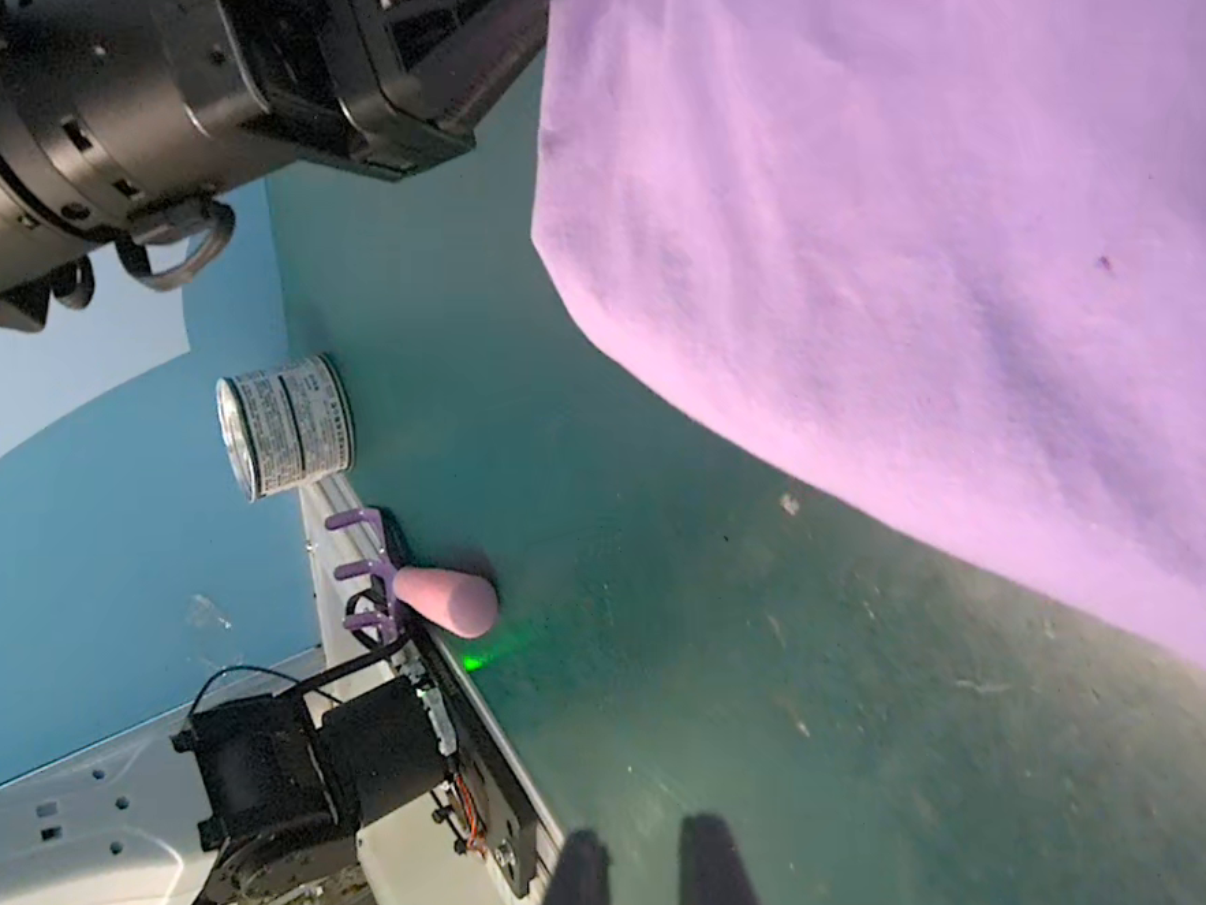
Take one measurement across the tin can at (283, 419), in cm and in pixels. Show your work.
True size ≈ 6.6 cm
Opposite edges: (270, 370), (302, 483)
Size in pixels = √((302 - 270)² + (483 - 370)²) = 117 px
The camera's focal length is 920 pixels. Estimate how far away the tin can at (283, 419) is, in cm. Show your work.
Depth = focal length × true size / size in pixels = 920 × 6.6 / 117 = 51.9 cm
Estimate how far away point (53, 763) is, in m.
0.764
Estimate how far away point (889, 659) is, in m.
0.206
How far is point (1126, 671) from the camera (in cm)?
15.7
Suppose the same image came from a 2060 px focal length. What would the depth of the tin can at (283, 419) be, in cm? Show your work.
Depth = focal length × true size / size in pixels = 2060 × 6.6 / 117 = 116.2 cm
